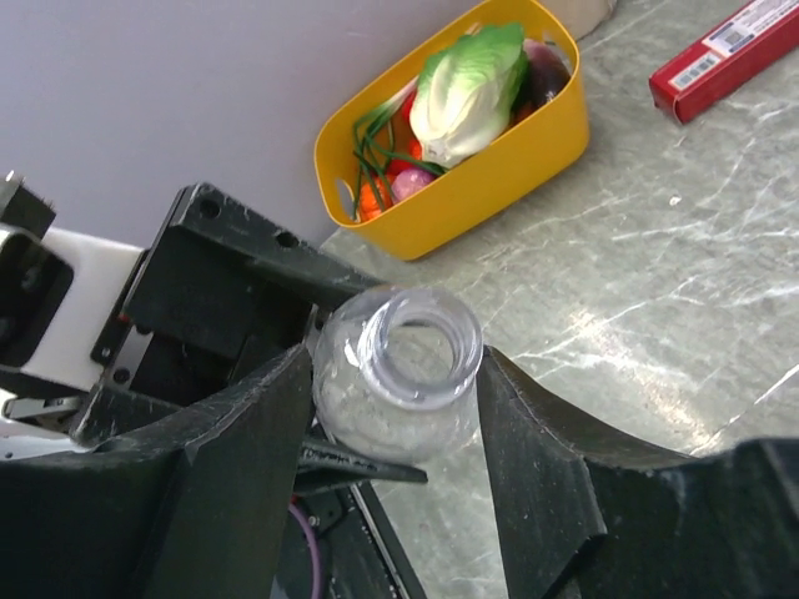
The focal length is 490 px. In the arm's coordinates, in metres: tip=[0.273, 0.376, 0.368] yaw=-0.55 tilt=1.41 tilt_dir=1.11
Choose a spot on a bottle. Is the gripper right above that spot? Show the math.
Bottle: at (370, 371)
Spot straight below the gripper: (391, 357)
Gap right in the image ≈ -0.003 m
Gap up in the image ≈ -0.007 m
Image right, in the arm's axes = (cos(yaw), sin(yaw)) = (cos(-0.55), sin(-0.55)) = (0.853, -0.523)
Image up, in the arm's axes = (-sin(yaw), cos(yaw)) = (0.523, 0.853)
Move = gap right × image right + gap up × image up = -0.003 × (0.853, -0.523) + (-0.007) × (0.523, 0.853) = (-0.006, -0.004) m
Goal = tip + move = (0.273, 0.376) + (-0.006, -0.004) = (0.267, 0.372) m
Length of the move = √((-0.006)² + (-0.004)²) = 0.007 m
Lined up (within 0.02 m)? 0.007 < 0.02, so yes
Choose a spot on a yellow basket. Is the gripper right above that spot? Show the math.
Yellow basket: at (533, 150)
Spot straight below the gripper: (391, 357)
Gap right in the image ≈ -0.003 m
Gap up in the image ≈ 0.321 m
Image right, in the arm's axes = (cos(yaw), sin(yaw)) = (cos(-0.55), sin(-0.55)) = (0.853, -0.523)
Image up, in the arm's axes = (-sin(yaw), cos(yaw)) = (0.523, 0.853)
Move = gap right × image right + gap up × image up = -0.003 × (0.853, -0.523) + 0.321 × (0.523, 0.853) = (0.165, 0.275) m
Goal = tip + move = (0.273, 0.376) + (0.165, 0.275) = (0.438, 0.651) m
Length of the move = √(0.165² + 0.275²) = 0.321 m
Lined up (within 0.02 m)? 0.321 ≥ 0.02, so no
